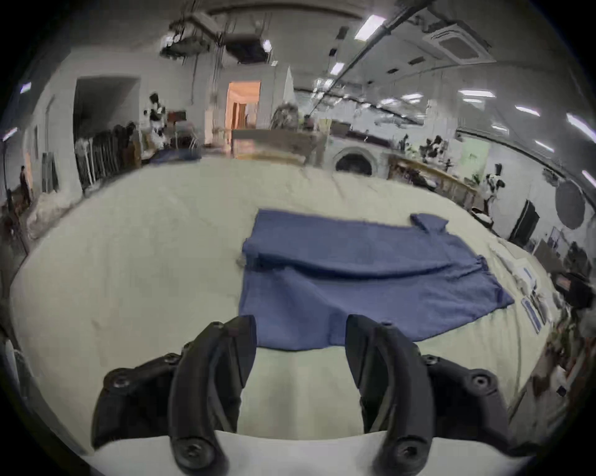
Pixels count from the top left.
Which has the larger distance to the camera, the surface at [379, 201] or the surface at [320, 254]? -> surface at [379, 201]
From the camera, how far is the surface at [174, 141] (millimeters)? Just the number. -> 3701
Estimate the camera's range to the surface at [440, 140]. Measure in millimeters. Just the number. -> 2910
From the camera's viewpoint, is the surface at [361, 156] closer in than the surface at [162, 226]? (yes/no) -> No
Compute the depth of the surface at [299, 219] in camera coordinates. Measure in millimeters. Just the number. -> 376
